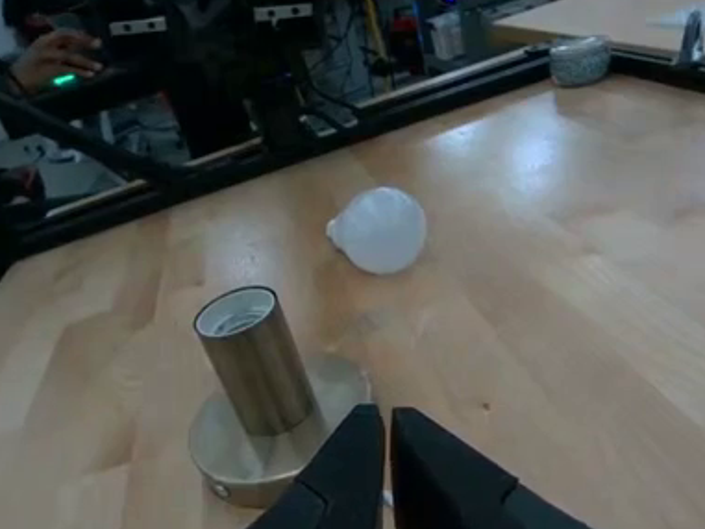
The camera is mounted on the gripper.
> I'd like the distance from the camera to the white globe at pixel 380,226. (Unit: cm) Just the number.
40.6
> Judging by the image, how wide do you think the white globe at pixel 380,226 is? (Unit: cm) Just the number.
6.0
